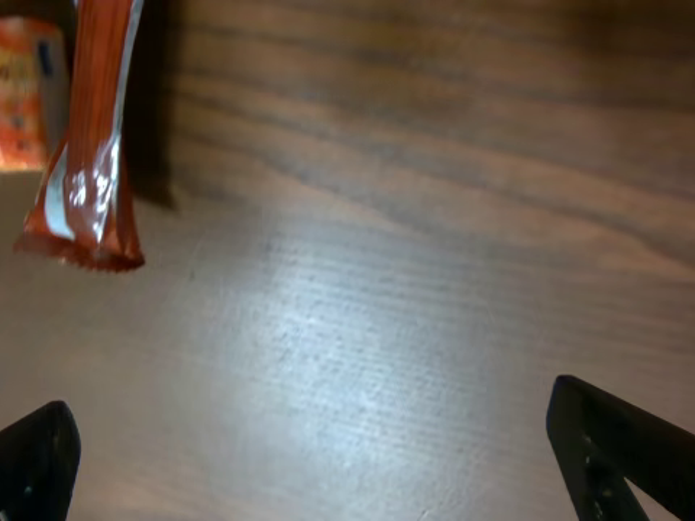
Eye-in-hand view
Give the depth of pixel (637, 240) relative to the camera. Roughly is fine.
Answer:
~17 centimeters
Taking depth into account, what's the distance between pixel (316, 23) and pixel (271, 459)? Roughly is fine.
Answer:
~19 centimeters
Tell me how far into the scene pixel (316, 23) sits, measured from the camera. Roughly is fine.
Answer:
~16 centimeters
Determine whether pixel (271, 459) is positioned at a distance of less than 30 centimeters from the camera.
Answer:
yes
